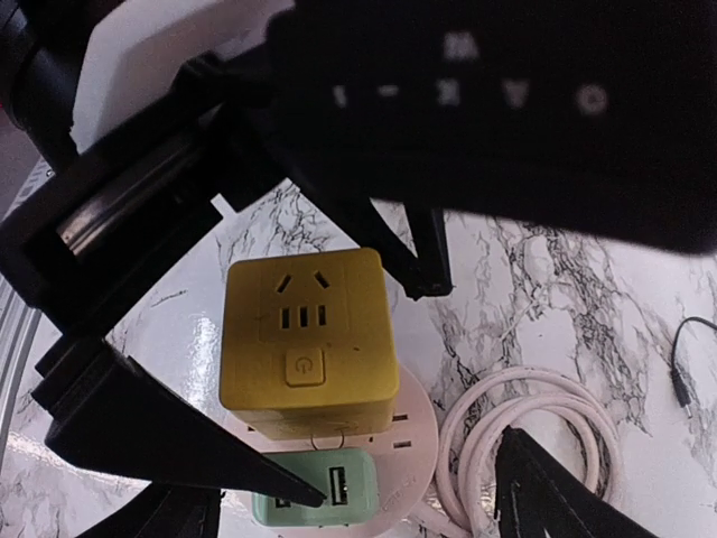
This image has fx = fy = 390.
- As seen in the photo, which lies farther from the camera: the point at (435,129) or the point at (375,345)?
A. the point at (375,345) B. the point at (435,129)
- A
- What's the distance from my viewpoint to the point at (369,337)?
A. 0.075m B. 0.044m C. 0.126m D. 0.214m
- C
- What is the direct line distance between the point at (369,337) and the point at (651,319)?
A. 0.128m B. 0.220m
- B
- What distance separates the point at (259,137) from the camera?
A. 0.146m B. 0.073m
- B
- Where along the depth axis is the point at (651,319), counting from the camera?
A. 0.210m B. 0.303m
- A
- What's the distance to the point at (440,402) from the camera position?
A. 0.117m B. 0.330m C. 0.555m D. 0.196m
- D
